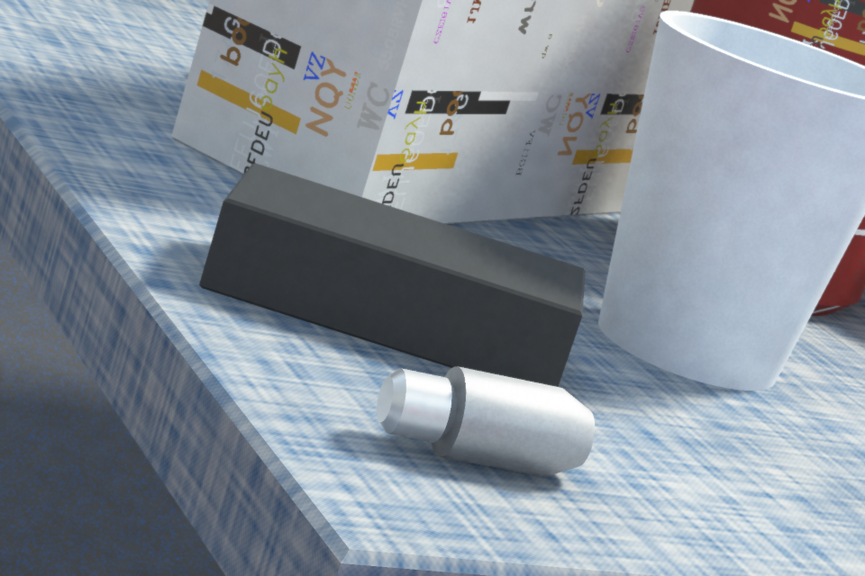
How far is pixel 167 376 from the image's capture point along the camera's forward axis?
483 mm

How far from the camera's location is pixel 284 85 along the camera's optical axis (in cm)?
61.2

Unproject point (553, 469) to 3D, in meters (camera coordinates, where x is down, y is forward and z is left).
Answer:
(0.038, 0.461, -0.025)

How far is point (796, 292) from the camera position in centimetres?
56.3

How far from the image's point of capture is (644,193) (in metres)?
0.565

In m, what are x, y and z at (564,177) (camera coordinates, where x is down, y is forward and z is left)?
(-0.034, 0.681, -0.040)

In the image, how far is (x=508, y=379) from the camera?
460mm

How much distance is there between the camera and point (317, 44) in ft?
1.984

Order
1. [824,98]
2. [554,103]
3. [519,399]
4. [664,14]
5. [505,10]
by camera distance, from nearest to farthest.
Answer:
[519,399], [824,98], [664,14], [505,10], [554,103]

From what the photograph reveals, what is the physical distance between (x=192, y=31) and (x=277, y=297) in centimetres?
28.9

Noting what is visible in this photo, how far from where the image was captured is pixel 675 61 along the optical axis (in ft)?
1.816

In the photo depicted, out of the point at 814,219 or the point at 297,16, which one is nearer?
the point at 814,219

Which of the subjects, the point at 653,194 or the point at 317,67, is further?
the point at 317,67

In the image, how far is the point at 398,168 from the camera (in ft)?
1.994

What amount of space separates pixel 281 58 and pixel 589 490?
0.193 m

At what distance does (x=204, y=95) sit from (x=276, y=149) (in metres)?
0.030

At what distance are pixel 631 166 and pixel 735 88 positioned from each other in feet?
0.149
